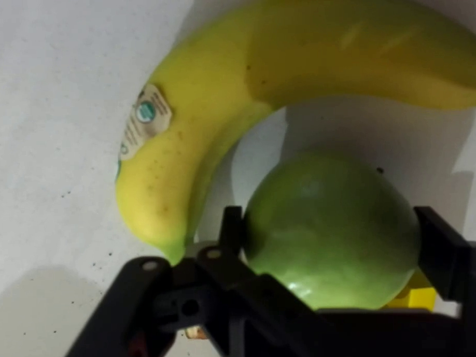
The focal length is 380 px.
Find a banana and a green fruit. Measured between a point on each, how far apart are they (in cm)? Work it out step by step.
Banana: at (231, 67), depth ≈ 13.7 cm
Green fruit: at (330, 243), depth ≈ 13.8 cm
Difference in the image plane ≈ 7.3 cm
Depth difference = 13.8 - 13.7 = 0.1 cm
Total distance = √(difference in the image plane² + depth difference²) = √(7.3² + 0.1²) = 7.3 cm
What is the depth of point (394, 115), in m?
0.19
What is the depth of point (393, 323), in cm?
9.3
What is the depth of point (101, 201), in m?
0.18
